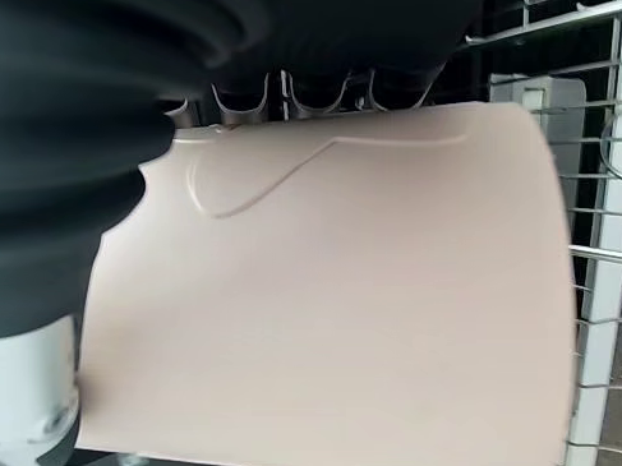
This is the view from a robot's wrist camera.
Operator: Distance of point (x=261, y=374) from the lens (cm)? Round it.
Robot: approx. 9 cm
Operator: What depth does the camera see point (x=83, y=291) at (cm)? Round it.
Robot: approx. 7 cm
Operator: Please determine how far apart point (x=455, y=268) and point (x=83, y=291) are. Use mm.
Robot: approx. 75 mm
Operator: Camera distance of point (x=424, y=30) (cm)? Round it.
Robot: approx. 8 cm
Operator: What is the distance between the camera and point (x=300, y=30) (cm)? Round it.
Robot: approx. 7 cm
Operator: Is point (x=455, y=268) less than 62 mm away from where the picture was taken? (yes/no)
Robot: no
